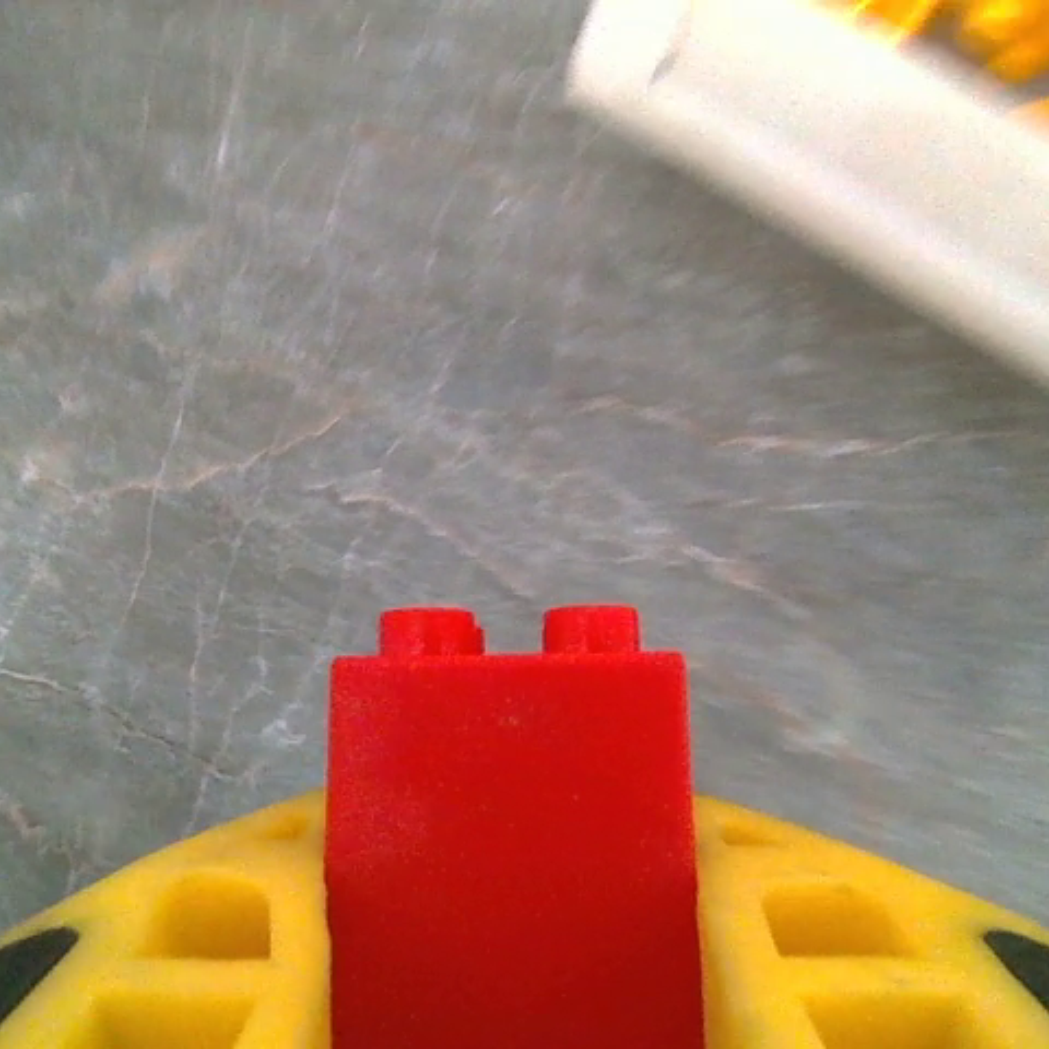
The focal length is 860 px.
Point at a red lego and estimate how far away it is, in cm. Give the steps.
Location: (512, 831)
Opposite edges: (326, 832), (690, 827)
Size in pixels = sqrt((690 - 326)^2 + (832 - 827)^2) = 364 px
Actual size ≈ 2.9 cm
Depth = focal length * actual size / size in pixels = 860 * 2.9 / 364 = 6.9 cm
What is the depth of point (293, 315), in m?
0.167
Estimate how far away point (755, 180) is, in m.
0.139
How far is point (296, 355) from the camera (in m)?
0.165
